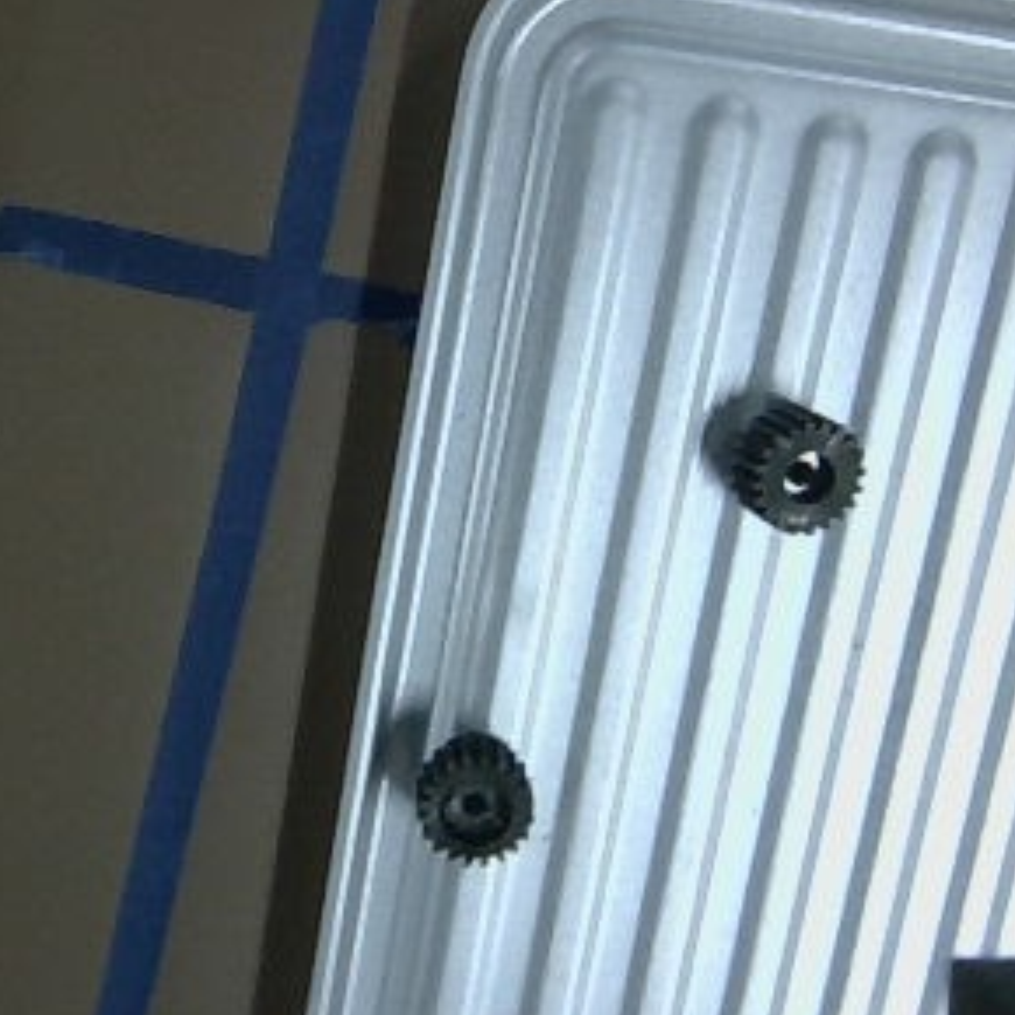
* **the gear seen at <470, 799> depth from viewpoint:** 0.304m.
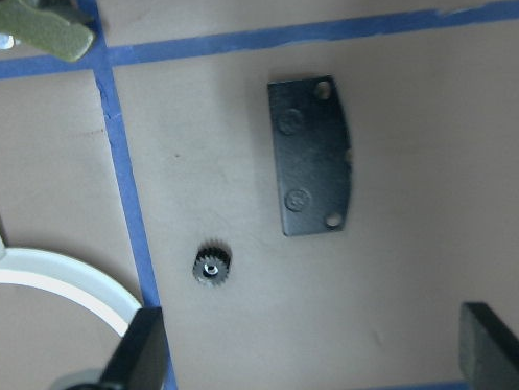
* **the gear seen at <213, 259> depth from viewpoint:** 0.280m.
